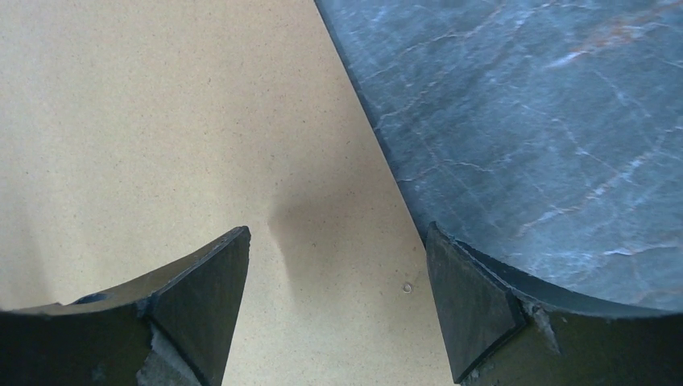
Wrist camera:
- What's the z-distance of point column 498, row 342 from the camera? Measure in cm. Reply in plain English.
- Point column 498, row 342 lies at roughly 8.0cm from the camera.
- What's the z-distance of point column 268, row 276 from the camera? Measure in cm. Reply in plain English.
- Point column 268, row 276 lies at roughly 17.3cm from the camera.
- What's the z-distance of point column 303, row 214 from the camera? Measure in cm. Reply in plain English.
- Point column 303, row 214 lies at roughly 16.6cm from the camera.
